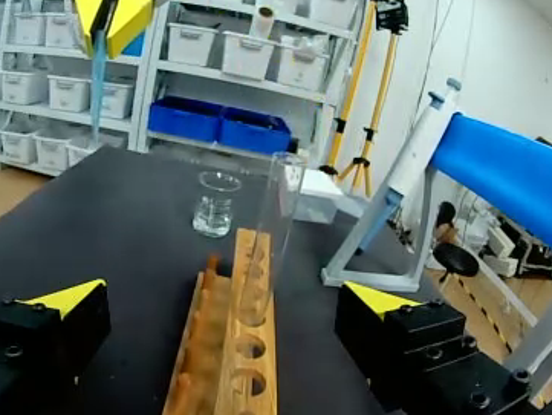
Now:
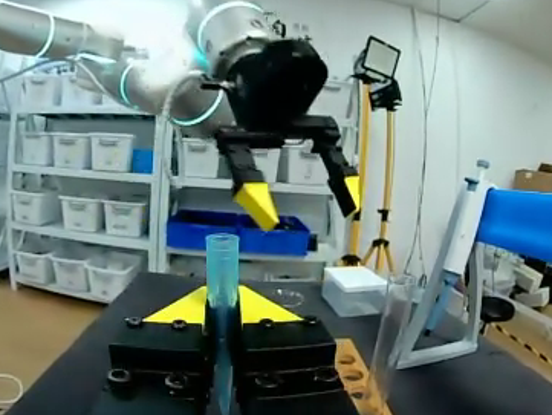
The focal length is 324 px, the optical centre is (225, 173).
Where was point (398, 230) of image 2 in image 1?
[380, 153]
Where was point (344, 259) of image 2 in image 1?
[321, 169]
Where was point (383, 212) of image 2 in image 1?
[368, 131]
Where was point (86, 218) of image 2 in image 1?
[72, 97]
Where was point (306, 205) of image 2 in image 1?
[293, 109]
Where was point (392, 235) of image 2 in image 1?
[373, 156]
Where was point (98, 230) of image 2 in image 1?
[83, 110]
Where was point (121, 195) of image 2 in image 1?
[109, 76]
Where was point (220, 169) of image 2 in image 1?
[210, 58]
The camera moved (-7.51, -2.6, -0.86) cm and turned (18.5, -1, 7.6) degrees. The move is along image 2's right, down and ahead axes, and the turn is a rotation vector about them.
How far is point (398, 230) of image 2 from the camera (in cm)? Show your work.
Same point in image 1: (380, 153)
Lens distortion: too large to triangulate
Depth ~ 235.0 cm
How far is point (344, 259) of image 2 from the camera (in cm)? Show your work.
Same point in image 1: (321, 169)
Lens distortion: too large to triangulate
Depth ~ 178.2 cm
